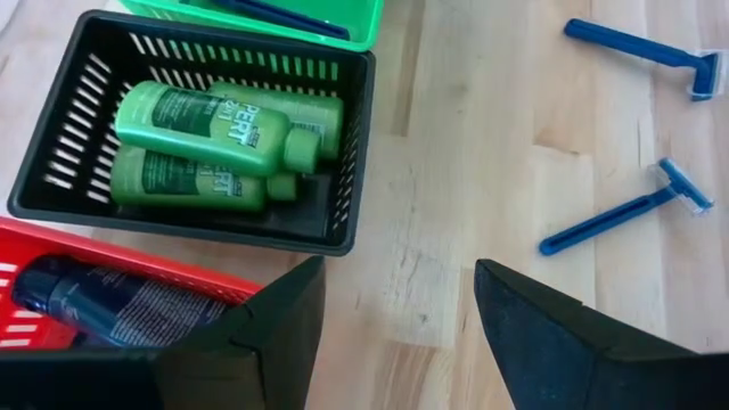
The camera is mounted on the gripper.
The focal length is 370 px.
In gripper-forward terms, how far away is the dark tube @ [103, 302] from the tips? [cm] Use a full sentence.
The approach-axis offset between the TCP and the dark tube @ [103, 302] is 5.3cm.

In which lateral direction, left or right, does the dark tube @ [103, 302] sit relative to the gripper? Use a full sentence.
With the gripper as reference, the dark tube @ [103, 302] sits to the left.

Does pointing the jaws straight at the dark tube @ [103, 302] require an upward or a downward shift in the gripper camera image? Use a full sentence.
To face the dark tube @ [103, 302] head-on, the arm should shift in its camera frame down.

